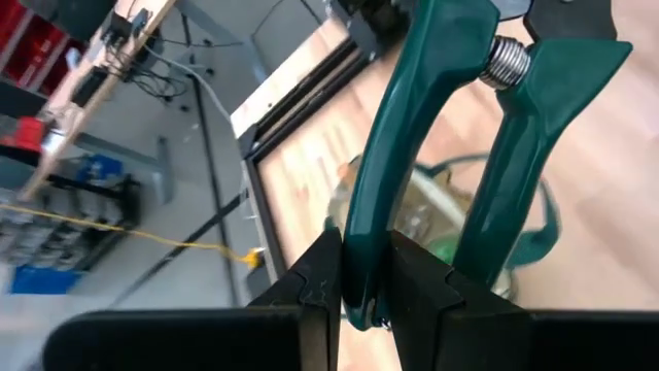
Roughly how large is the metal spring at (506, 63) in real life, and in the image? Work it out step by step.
Physical span ≈ 1.2 cm
Edges: (497, 88), (516, 41)
Span in pixels = √((516 - 497)² + (88 - 41)²) = 51 px
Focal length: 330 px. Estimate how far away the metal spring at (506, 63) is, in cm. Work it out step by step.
Depth = focal length × physical span / span in pixels = 330 × 1.2 / 51 = 7.8 cm
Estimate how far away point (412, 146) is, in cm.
8.5
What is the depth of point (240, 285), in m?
1.825
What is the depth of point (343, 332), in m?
0.470
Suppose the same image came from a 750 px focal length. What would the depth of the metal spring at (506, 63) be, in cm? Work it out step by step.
Depth = focal length × physical span / span in pixels = 750 × 1.2 / 51 = 17.6 cm
